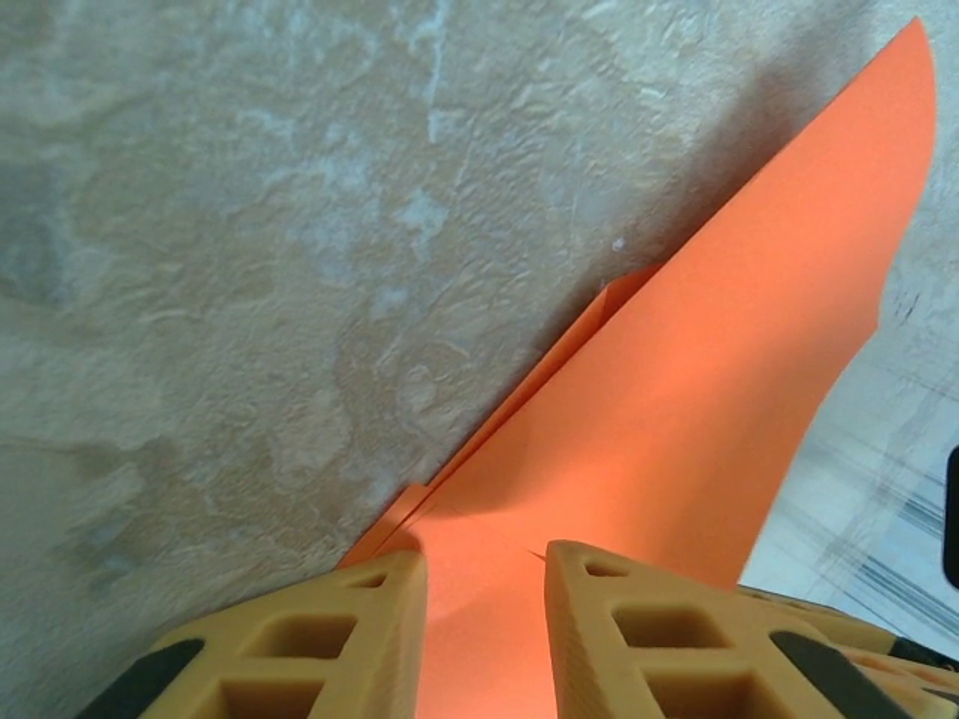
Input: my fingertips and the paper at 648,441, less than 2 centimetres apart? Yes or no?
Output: No
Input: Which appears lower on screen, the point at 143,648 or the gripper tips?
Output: The point at 143,648
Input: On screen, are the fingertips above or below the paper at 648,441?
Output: Below
